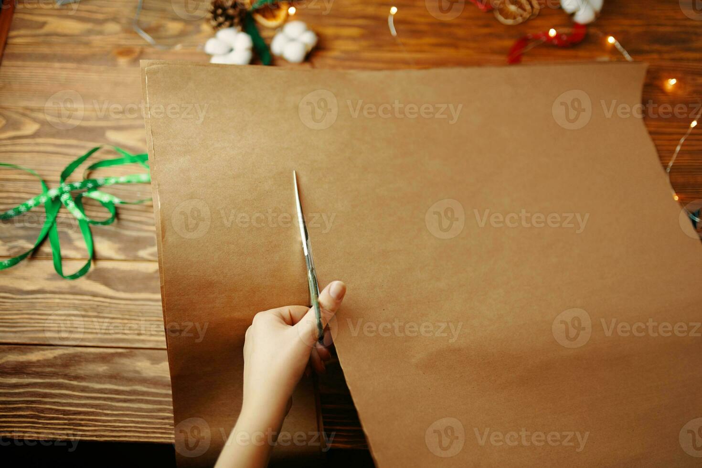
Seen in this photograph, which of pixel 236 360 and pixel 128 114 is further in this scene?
pixel 128 114

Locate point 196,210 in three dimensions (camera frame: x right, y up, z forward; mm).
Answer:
(-212, 33, 582)

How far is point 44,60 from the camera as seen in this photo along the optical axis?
77 centimetres

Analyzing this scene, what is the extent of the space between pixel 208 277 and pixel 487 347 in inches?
15.4

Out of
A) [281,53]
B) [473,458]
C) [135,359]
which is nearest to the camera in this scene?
[473,458]

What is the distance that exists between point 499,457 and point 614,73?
680 mm

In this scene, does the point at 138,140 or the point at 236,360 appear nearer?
the point at 236,360

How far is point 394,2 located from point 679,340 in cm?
76

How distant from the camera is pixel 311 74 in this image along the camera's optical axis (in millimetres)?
678

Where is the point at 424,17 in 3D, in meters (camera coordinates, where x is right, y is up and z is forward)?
(0.14, 0.43, 0.83)

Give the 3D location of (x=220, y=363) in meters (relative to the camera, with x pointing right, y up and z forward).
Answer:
(-0.18, -0.18, 0.58)

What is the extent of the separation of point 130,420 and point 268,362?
278 mm

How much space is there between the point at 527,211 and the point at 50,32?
91 cm

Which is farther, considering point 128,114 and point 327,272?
point 128,114

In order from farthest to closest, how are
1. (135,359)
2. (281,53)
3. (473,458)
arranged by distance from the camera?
(281,53) > (135,359) > (473,458)

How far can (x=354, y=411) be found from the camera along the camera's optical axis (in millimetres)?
635

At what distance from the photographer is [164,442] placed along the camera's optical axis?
62 cm

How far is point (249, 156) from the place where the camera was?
2.01ft

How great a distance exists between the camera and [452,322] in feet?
1.93

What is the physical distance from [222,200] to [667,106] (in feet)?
2.73

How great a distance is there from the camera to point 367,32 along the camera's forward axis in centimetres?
81

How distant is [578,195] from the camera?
68 cm

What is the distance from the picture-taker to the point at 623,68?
77cm
